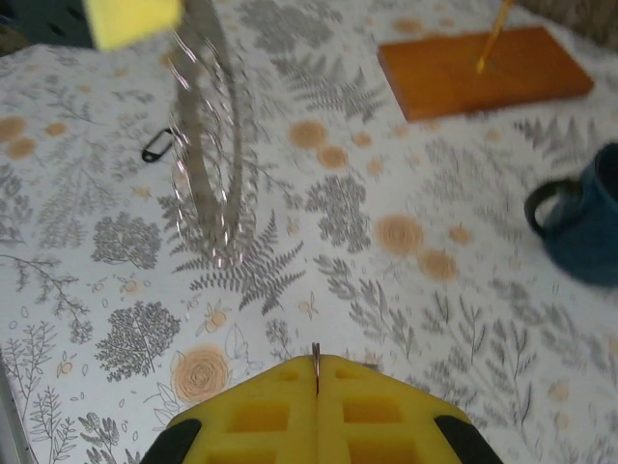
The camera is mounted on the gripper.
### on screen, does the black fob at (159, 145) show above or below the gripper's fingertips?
In the photo, the black fob at (159, 145) is above the gripper's fingertips.

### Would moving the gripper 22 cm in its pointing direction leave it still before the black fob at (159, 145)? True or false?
True

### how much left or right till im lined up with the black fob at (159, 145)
Around 0.157 m left.

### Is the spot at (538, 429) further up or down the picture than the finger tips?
The spot at (538, 429) is further down in the picture.

